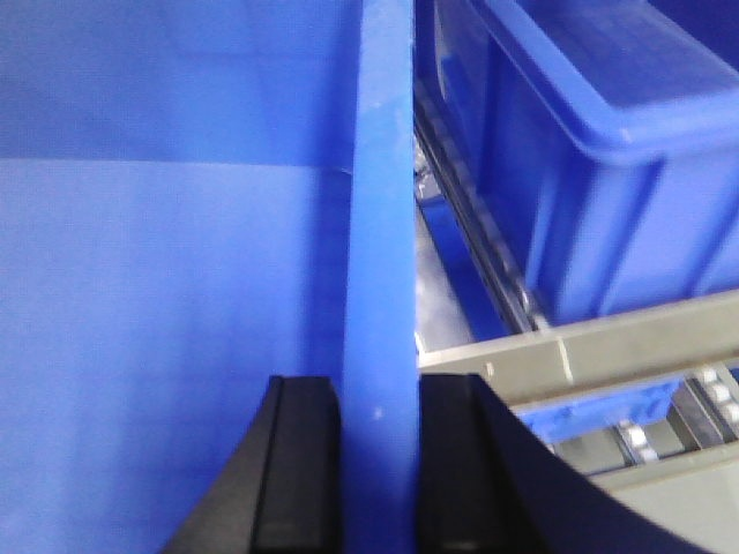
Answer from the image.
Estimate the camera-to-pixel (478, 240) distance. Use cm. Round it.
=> 50 centimetres.
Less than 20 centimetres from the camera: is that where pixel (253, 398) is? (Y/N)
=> N.
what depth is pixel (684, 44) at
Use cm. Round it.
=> 63 centimetres.
